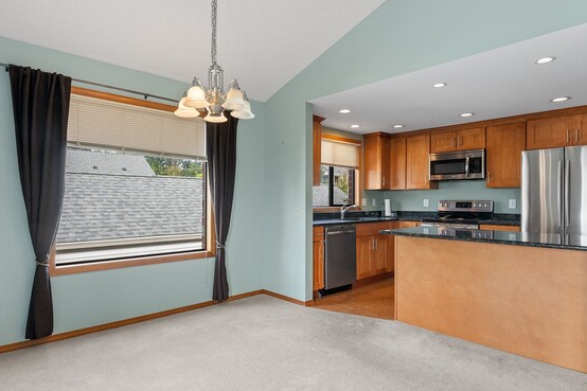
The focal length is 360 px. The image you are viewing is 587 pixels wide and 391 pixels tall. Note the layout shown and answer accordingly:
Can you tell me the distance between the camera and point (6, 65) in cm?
290

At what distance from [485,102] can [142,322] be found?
4.50 meters

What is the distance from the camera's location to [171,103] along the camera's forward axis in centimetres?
397

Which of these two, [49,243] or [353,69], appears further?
[353,69]

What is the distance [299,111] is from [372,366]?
288cm

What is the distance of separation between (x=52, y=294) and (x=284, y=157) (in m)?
2.85

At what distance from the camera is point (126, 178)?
3704mm

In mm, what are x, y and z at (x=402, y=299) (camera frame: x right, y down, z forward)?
(1099, 1058, 3712)

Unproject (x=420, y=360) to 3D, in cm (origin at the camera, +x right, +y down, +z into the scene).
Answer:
(98, 129, 284)

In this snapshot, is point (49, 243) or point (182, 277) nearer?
point (49, 243)

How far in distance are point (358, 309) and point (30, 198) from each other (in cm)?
346

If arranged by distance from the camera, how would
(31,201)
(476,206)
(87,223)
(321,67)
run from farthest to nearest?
(476,206), (321,67), (87,223), (31,201)

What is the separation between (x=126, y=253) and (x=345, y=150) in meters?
3.73

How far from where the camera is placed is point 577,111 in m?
4.50

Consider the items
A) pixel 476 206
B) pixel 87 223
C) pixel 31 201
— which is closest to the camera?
pixel 31 201

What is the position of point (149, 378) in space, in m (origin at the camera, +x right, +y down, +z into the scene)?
(-1.01, 1.29, 2.47)

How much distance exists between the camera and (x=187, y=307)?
13.3 feet

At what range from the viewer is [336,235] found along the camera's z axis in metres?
4.79

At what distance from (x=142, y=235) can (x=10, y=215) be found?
122 cm

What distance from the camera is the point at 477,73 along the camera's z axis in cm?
335

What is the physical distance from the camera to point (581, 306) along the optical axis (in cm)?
271

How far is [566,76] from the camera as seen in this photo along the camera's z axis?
3429 mm

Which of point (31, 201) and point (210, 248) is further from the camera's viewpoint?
point (210, 248)
